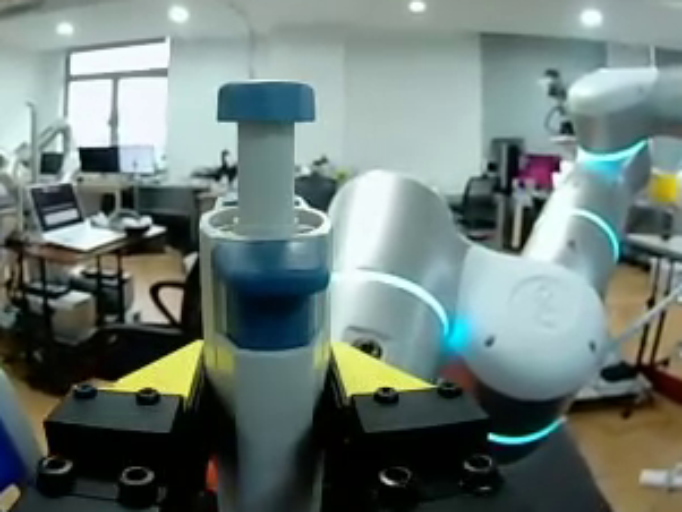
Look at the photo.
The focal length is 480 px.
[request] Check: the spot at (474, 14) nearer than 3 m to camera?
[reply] No
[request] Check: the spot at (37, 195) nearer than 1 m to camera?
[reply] No
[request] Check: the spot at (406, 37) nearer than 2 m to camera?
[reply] No
